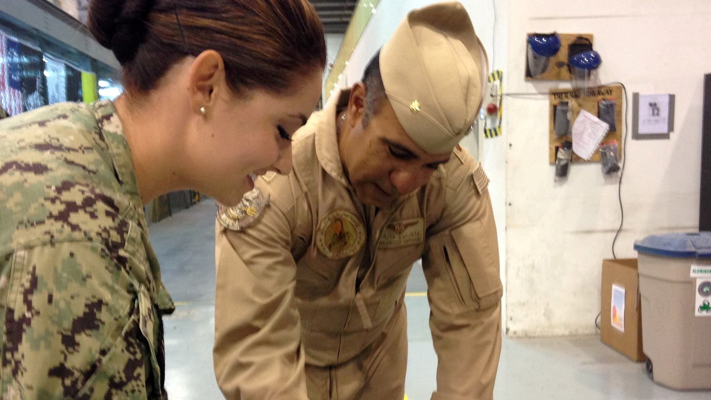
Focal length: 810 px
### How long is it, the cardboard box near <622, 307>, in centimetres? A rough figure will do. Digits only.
51

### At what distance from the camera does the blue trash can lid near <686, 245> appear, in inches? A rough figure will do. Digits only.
147

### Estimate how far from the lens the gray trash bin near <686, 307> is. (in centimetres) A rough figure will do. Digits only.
375

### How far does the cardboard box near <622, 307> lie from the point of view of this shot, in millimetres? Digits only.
4173

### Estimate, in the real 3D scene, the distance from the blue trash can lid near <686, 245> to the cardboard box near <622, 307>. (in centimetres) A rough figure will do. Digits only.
55

